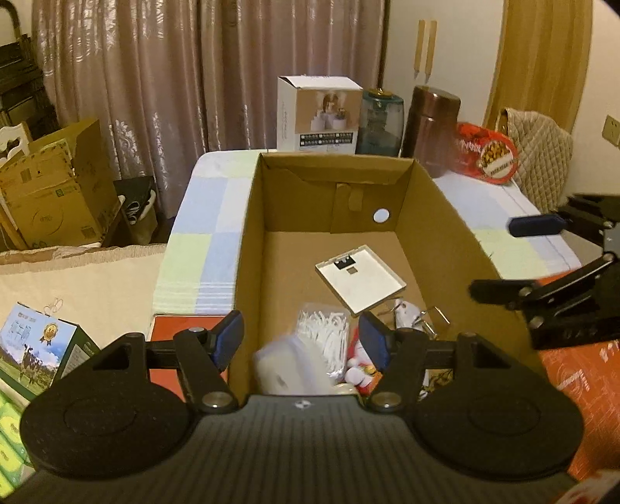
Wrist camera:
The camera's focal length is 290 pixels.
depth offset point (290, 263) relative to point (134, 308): -237 millimeters
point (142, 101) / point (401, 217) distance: 1419 millimeters
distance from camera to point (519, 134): 608 millimeters
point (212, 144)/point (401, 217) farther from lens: point (212, 144)
